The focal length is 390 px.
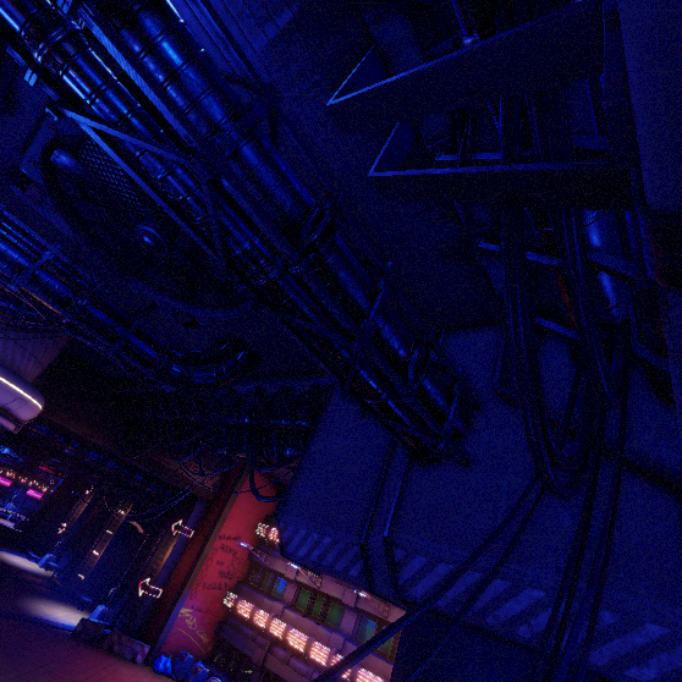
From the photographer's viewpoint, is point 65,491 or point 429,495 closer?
point 429,495

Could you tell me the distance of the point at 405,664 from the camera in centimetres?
605

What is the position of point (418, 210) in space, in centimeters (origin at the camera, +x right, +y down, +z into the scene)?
(133, -222, 672)

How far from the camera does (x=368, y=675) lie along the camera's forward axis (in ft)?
62.4

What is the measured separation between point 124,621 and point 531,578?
1176 inches

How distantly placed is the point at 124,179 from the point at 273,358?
7.11 metres

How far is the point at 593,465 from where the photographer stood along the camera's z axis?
11.9 ft

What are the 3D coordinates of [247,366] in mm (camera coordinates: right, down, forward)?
(-3255, 882, 13599)

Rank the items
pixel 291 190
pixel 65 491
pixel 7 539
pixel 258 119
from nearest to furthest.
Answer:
pixel 258 119 < pixel 291 190 < pixel 7 539 < pixel 65 491

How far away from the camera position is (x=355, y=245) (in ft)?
25.9

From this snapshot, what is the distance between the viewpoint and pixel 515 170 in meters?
2.73

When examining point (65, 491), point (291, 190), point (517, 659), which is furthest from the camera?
point (65, 491)

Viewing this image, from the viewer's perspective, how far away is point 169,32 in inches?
130

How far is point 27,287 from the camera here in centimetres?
897

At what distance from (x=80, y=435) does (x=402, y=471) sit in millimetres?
24980

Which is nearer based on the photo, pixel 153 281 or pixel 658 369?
pixel 658 369

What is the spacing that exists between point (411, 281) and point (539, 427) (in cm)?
552

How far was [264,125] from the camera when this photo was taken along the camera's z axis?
649 cm

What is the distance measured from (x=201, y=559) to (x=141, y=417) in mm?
10568

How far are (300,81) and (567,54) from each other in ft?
15.7

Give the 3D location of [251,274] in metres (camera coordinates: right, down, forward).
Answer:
(-1.00, -0.74, 4.36)

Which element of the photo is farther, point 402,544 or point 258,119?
point 402,544

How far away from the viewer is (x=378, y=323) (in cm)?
528
